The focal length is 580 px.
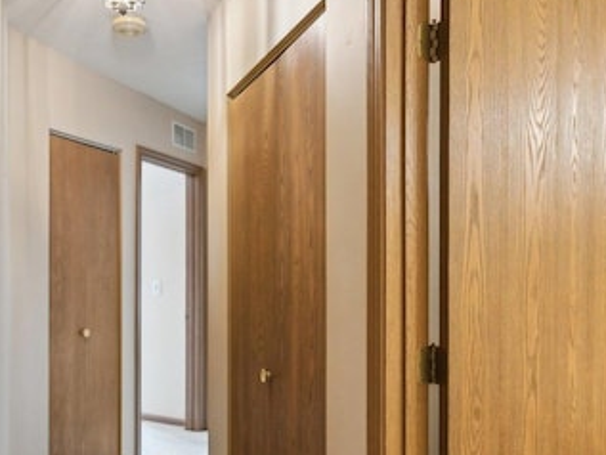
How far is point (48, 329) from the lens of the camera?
3228 millimetres

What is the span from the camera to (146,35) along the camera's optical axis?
10.3 feet

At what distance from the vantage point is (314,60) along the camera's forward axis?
1.90 meters

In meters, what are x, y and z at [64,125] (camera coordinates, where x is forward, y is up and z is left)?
(3.37, 0.60, 1.41)

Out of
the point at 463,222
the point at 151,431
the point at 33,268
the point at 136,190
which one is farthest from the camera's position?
the point at 151,431

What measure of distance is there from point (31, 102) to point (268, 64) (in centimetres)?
162

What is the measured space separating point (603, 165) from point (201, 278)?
11.8 ft

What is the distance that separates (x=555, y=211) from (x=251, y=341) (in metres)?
1.27

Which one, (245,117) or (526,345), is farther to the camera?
(245,117)

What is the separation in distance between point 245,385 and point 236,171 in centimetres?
93

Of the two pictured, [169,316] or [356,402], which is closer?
[356,402]

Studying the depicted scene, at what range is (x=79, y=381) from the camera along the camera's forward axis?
3.44 m

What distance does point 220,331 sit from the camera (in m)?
2.75

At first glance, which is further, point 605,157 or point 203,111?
point 203,111

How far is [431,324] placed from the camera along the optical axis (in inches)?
58.3

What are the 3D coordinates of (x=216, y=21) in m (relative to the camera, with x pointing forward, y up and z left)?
(2.88, 0.99, 0.43)

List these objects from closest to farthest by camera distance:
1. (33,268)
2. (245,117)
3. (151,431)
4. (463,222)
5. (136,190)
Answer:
(463,222), (245,117), (33,268), (136,190), (151,431)

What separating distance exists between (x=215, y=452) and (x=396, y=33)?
216 centimetres

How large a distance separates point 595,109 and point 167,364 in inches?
171

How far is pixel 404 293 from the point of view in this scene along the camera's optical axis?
4.74 feet

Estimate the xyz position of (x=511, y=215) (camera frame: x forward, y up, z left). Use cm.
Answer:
(150, 3, -51)

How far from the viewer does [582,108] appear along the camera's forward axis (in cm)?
161

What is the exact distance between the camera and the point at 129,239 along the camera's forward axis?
12.8 feet
